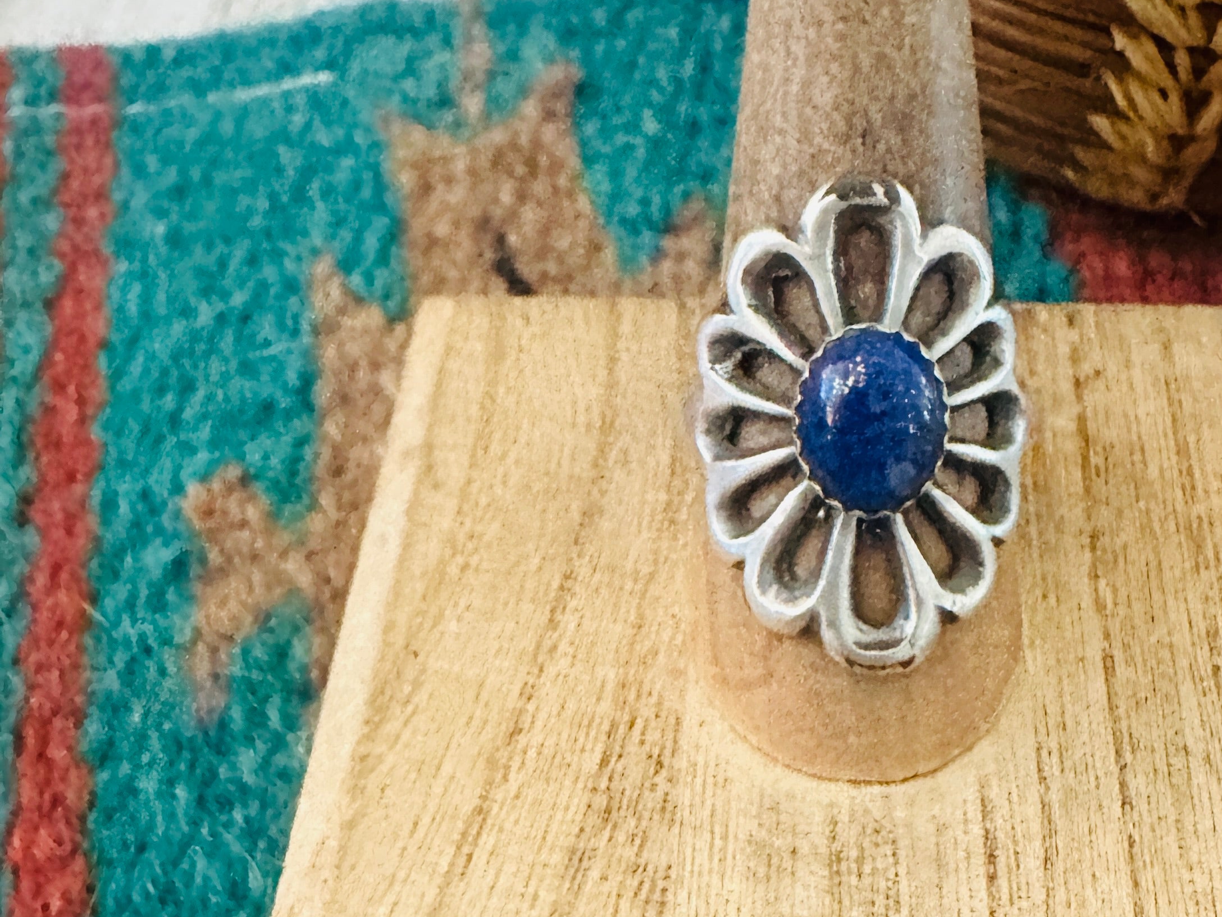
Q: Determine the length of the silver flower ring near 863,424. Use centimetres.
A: 3.0 cm.
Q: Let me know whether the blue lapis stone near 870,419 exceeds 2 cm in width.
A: No.
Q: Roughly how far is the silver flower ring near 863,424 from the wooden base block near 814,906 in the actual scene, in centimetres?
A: 3.0 cm.
